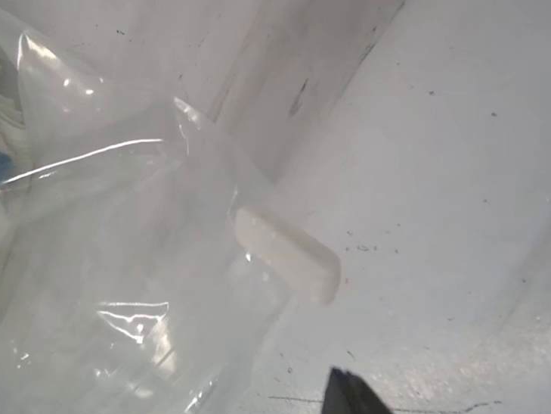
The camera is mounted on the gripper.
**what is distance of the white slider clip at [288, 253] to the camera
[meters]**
It's roughly 0.247 m from the lens.

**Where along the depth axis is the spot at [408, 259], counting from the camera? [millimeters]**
It's 226 mm away.

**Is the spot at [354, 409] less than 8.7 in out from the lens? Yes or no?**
yes

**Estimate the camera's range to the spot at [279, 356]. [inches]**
10.5 in, roughly.

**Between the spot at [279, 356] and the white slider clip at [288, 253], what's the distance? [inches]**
Roughly 2.0 in.

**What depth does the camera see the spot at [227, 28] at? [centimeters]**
Roughly 22.5 cm from the viewpoint.

